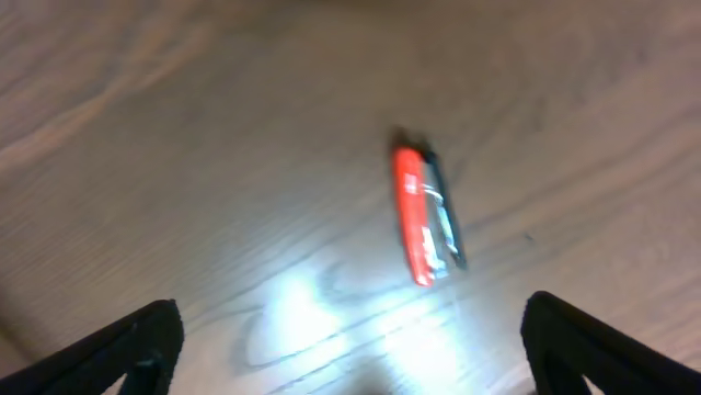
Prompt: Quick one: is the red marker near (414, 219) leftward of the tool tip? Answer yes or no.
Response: No.

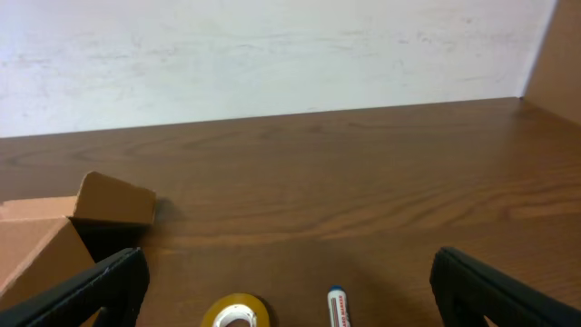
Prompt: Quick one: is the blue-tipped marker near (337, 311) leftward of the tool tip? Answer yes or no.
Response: No.

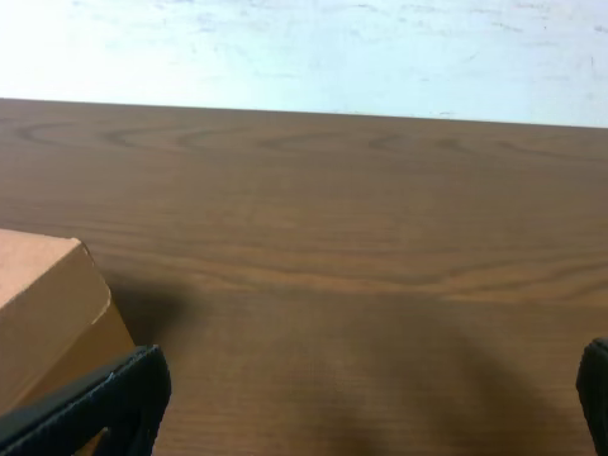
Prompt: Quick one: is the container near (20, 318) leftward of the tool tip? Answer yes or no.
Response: Yes.

